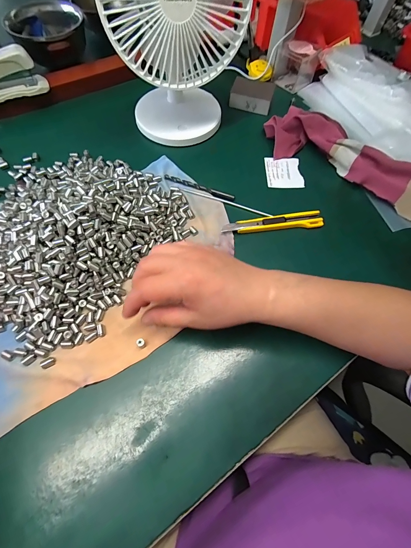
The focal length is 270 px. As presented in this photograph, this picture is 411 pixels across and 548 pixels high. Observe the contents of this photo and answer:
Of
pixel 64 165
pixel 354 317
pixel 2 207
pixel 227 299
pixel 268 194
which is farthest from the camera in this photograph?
pixel 268 194

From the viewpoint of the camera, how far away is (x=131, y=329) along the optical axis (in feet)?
0.946

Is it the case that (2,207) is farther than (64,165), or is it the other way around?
(64,165)

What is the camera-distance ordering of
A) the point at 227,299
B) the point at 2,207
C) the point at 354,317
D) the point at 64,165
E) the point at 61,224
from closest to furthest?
the point at 227,299, the point at 354,317, the point at 61,224, the point at 2,207, the point at 64,165

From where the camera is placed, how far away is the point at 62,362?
270mm

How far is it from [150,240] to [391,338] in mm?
266

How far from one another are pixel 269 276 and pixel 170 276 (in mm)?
89

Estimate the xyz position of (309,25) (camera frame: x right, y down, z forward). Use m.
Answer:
(0.180, -0.431, 0.471)

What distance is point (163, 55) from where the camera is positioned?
0.324 metres

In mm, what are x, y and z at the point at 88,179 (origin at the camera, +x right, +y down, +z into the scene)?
(-151, -122, 349)

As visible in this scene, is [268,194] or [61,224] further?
[268,194]

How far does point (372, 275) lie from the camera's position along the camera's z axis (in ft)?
1.217

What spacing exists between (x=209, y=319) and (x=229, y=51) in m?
0.331

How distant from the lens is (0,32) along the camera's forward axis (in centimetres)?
43.6

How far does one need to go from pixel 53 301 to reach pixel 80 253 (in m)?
0.057

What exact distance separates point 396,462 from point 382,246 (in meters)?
0.409

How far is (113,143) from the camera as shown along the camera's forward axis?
22.15 inches

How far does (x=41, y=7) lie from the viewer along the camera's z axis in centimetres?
46.3

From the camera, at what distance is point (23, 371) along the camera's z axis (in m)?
0.264

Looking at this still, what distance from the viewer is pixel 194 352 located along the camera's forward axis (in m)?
0.281

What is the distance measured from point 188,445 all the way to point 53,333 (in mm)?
172

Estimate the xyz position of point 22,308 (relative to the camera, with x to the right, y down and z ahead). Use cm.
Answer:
(-19.1, 3.6, 28.2)
